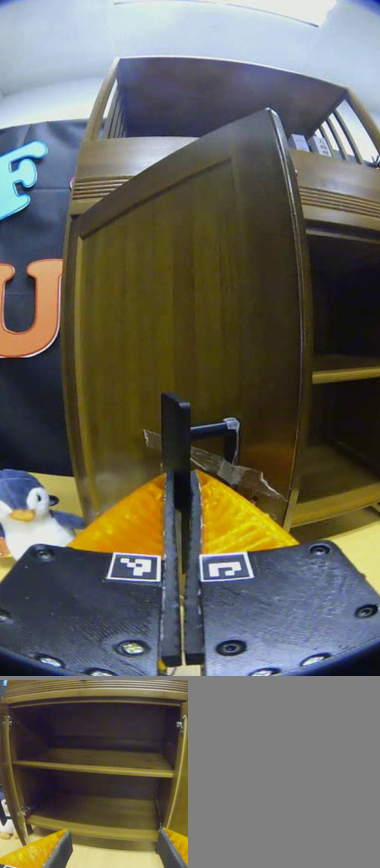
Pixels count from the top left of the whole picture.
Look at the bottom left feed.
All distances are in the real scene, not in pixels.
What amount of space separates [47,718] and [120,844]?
2.393ft

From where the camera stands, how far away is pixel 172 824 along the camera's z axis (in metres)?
0.453

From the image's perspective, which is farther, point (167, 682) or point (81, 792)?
point (81, 792)

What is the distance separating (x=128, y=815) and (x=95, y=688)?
22.67 inches

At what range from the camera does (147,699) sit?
37.5 centimetres

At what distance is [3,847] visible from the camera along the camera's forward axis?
59.6cm

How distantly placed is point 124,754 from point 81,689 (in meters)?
0.365

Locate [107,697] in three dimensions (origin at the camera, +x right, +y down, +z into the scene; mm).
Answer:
(30, -224, 396)

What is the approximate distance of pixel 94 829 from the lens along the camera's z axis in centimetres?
60.9

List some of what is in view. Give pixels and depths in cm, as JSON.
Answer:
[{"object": "shoe cabinet", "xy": [98, 731], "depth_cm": 78.7}]

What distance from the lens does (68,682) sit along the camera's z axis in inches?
15.74

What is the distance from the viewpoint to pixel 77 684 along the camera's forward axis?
15.65 inches

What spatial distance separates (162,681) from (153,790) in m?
0.623

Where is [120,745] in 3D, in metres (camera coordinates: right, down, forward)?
(0.127, -0.157, 0.792)

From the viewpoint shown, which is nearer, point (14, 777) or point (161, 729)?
point (14, 777)

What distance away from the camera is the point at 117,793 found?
880mm

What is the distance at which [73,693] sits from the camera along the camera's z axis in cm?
40.7

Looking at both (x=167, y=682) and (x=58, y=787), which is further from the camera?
(x=58, y=787)
